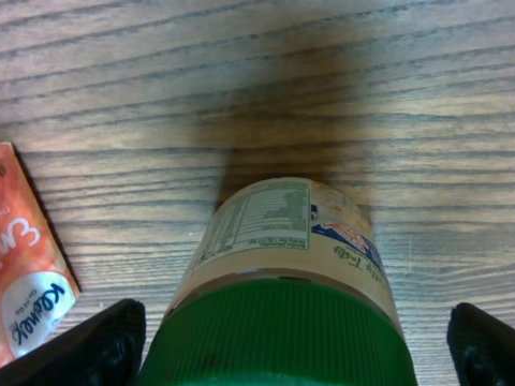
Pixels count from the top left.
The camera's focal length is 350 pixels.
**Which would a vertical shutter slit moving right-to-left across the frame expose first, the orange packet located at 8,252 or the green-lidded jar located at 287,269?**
The green-lidded jar

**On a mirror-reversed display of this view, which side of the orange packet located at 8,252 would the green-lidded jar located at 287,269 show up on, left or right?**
Left

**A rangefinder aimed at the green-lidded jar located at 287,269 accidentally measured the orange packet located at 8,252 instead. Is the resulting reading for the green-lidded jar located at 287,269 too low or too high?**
Too high

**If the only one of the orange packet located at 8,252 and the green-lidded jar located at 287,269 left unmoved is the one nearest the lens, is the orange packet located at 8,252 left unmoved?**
No

